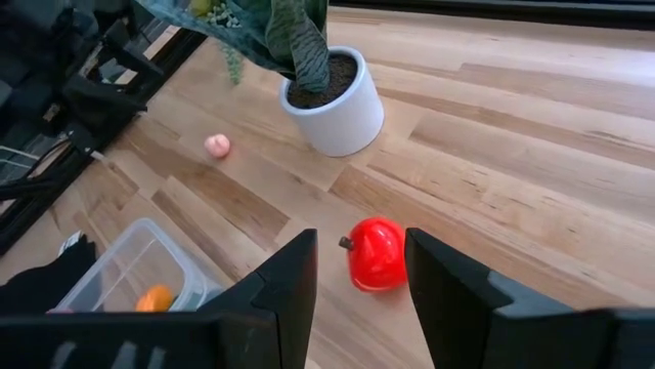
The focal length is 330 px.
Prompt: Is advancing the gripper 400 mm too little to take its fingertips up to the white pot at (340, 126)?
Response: Nope.

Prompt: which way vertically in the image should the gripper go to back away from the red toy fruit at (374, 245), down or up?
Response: up

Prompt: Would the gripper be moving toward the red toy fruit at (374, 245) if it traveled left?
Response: Nope.

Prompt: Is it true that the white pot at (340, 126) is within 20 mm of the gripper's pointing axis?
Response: Yep.

